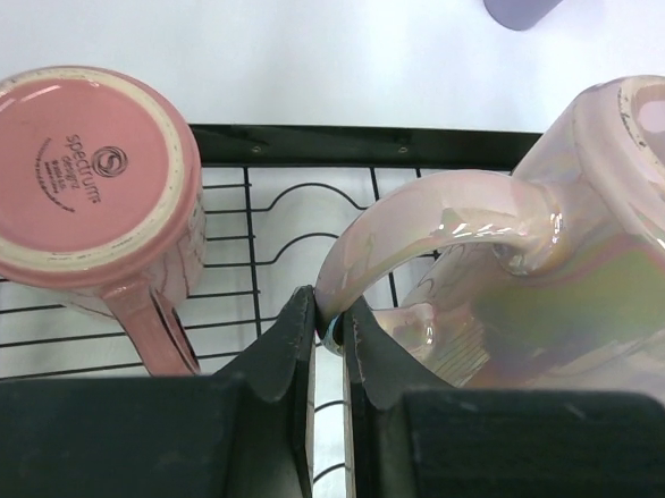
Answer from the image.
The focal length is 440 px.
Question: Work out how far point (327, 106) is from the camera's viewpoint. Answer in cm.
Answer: The depth is 35.1 centimeters.

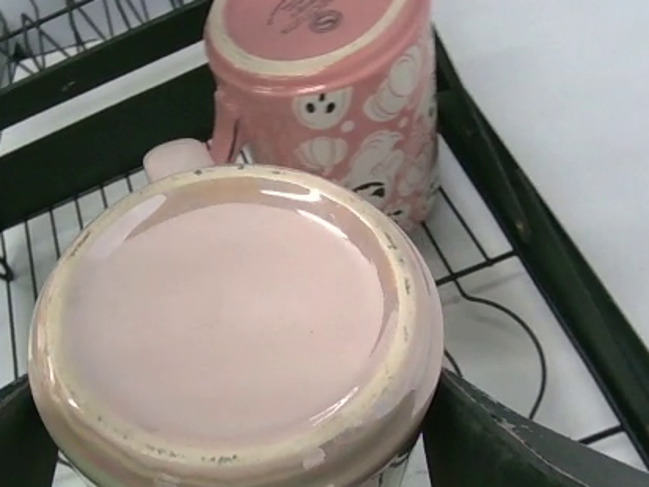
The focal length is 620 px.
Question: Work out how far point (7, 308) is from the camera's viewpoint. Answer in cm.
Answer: The depth is 34.9 centimeters.

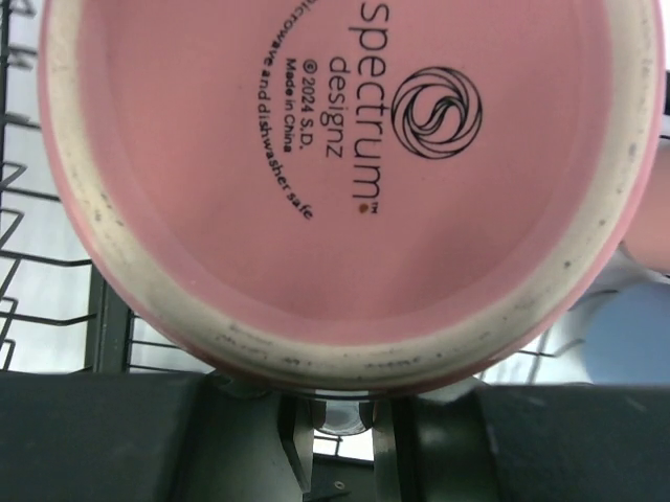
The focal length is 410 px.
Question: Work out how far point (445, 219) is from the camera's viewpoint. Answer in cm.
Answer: The depth is 5.3 centimeters.

